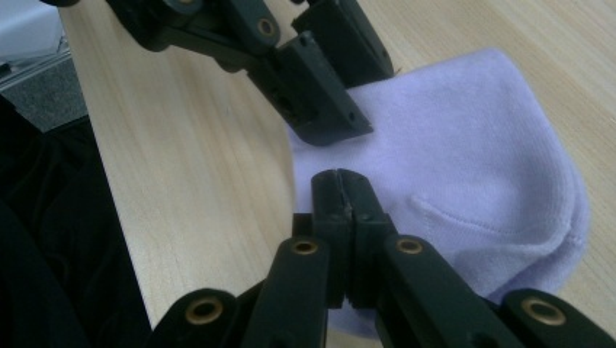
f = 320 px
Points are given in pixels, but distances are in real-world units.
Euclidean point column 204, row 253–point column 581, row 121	15.6 centimeters
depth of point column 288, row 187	12.5 centimeters
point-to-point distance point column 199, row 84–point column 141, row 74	3.1 centimeters
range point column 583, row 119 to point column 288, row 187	11.9 centimeters
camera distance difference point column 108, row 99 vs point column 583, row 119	2.4 centimeters
